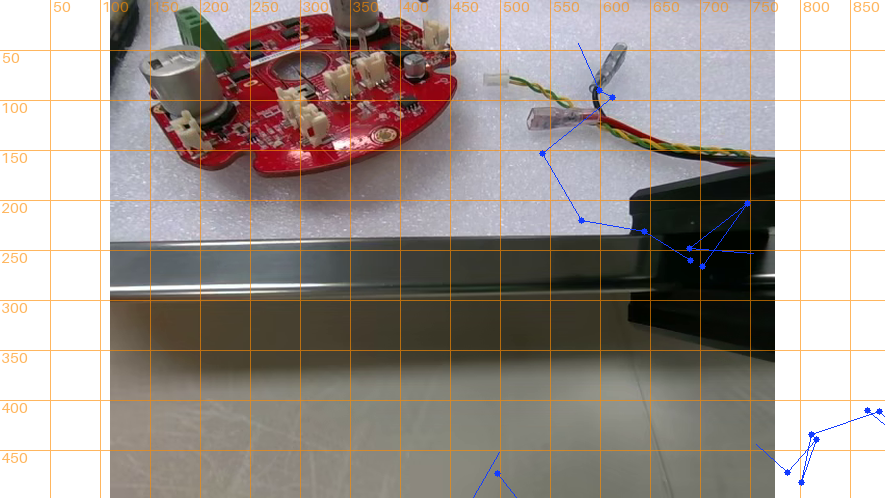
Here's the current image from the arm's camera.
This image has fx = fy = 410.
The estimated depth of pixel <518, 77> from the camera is 17.7 cm.
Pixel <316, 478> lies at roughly 10.6 cm from the camera.
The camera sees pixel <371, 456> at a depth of 10.9 cm.
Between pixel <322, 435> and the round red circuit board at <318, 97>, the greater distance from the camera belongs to the round red circuit board at <318, 97>.
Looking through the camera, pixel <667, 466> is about 11.3 cm away.
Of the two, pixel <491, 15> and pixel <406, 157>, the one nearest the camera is pixel <406, 157>.
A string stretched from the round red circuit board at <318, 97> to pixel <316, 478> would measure 12.5 cm.
